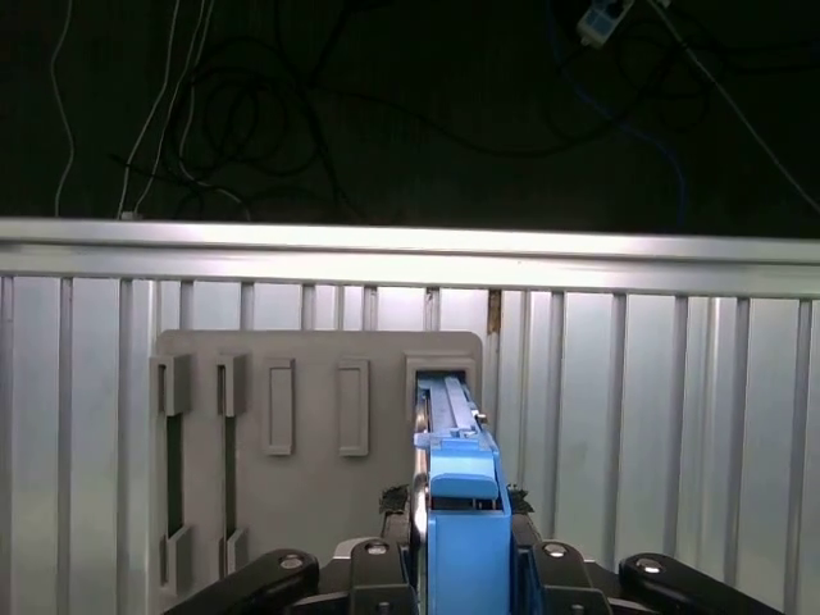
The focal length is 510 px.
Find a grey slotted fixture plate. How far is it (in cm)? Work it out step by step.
Location: (283, 438)
Endpoints: (316, 332), (316, 554)
Apparent size = 554 - 332 = 222 px
Real size: about 14.1 cm
Depth = focal length * real size / apparent size = 510 * 14.1 / 222 = 32.4 cm
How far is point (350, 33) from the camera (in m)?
1.125
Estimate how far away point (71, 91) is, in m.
1.173
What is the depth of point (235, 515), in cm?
31.9
